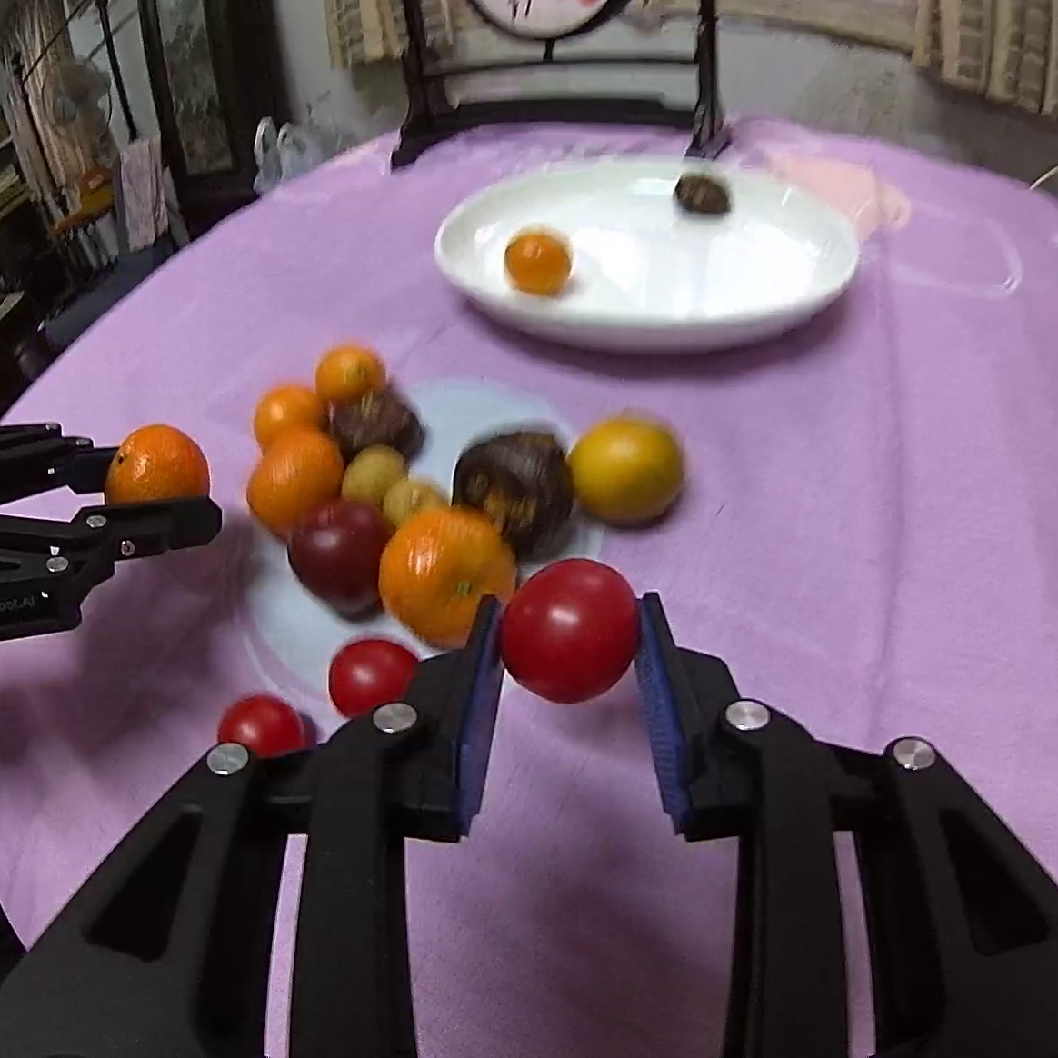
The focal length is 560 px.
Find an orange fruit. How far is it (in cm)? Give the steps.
Location: (444, 559)
Edge pixels: (398, 619), (492, 525)
Apparent span = √((492 − 398)² + (619 − 525)²) = 133 px
Physical span ≈ 4.0 cm
Distance from the camera = focal length × physical span / apparent span = 560 × 4.0 / 133 = 16.8 cm
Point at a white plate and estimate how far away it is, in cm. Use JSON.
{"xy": [661, 280], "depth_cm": 30.7}
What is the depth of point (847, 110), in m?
0.81
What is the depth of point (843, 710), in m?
0.14
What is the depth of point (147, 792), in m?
0.13
